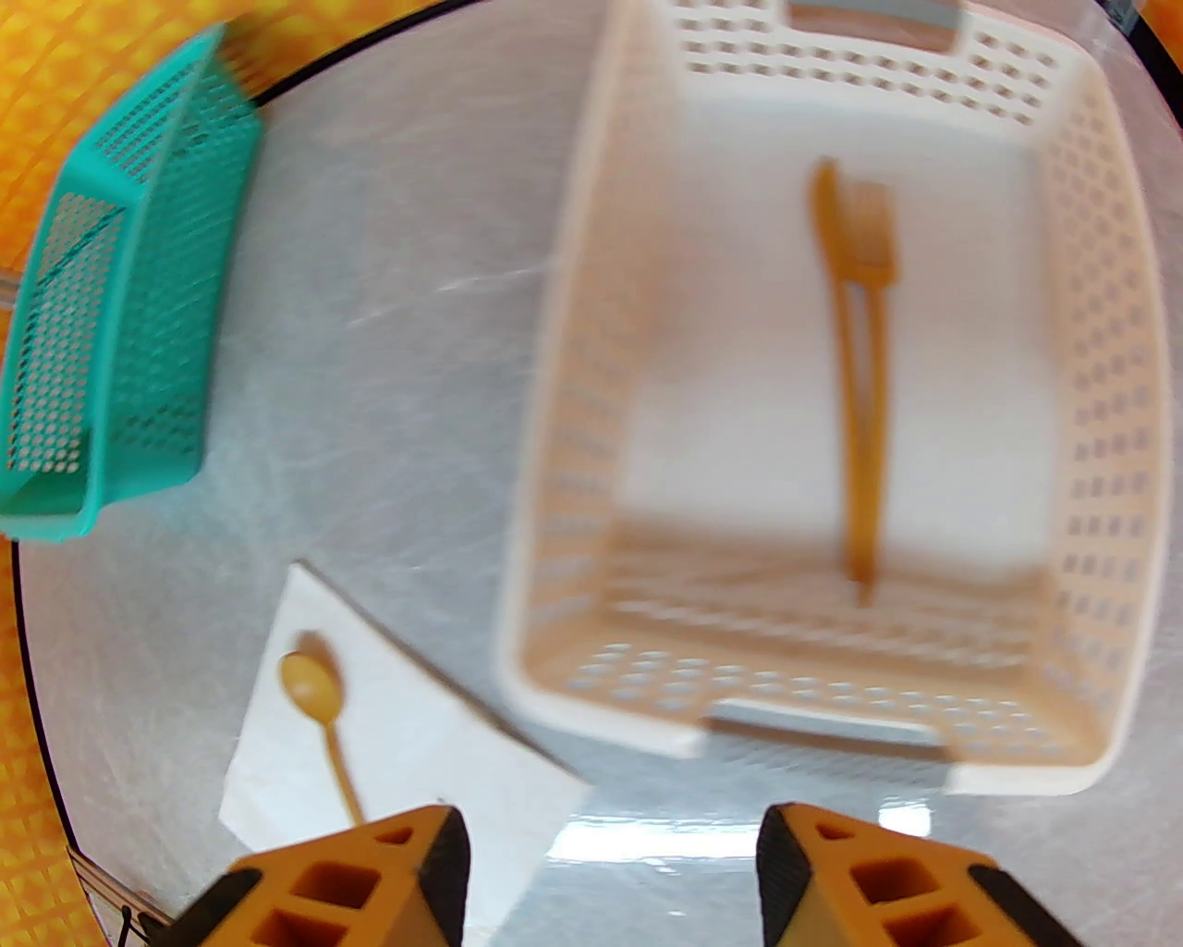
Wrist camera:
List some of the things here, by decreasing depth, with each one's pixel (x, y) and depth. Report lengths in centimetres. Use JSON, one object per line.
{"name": "yellow spoon", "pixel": [310, 683], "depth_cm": 28.9}
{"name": "white napkin", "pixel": [408, 741], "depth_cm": 28.8}
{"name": "white plastic basket", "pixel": [674, 567], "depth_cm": 25.4}
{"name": "yellow spoon", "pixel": [833, 238], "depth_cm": 23.7}

